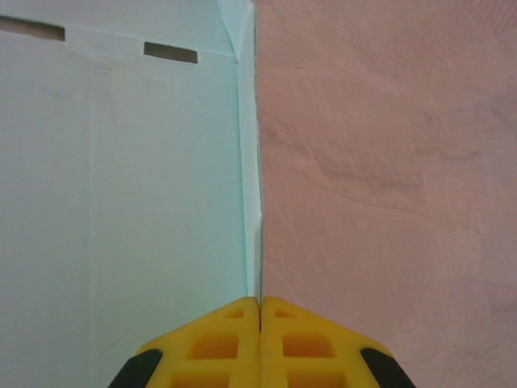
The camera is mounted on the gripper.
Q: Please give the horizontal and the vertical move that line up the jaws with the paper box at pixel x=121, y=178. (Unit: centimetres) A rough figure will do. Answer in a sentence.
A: Slide 5cm to the left and 3cm up.
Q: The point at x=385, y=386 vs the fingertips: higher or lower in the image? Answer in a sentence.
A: The point at x=385, y=386 is lower in the image.
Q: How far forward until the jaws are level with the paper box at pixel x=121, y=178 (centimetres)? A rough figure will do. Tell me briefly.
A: 4cm more.
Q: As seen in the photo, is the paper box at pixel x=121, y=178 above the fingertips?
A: Yes.
